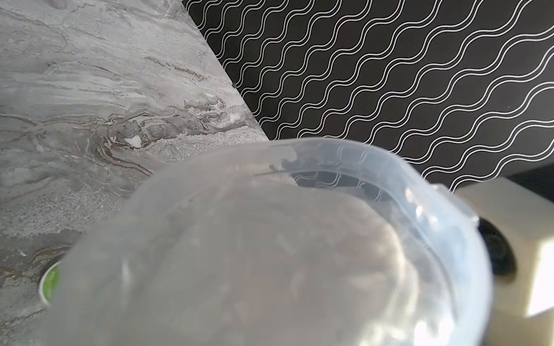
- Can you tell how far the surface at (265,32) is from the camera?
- The photo places the surface at (265,32) at a depth of 59.3 cm.
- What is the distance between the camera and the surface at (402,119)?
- The distance from the camera to the surface at (402,119) is 50.3 cm.
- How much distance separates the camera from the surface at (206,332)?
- The depth of the surface at (206,332) is 7.7 cm.
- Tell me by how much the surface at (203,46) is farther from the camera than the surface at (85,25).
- Measured from the camera, the surface at (203,46) sits behind the surface at (85,25) by 19.1 cm.
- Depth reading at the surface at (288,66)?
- Relative to the camera, the surface at (288,66) sits at a depth of 59.0 cm.
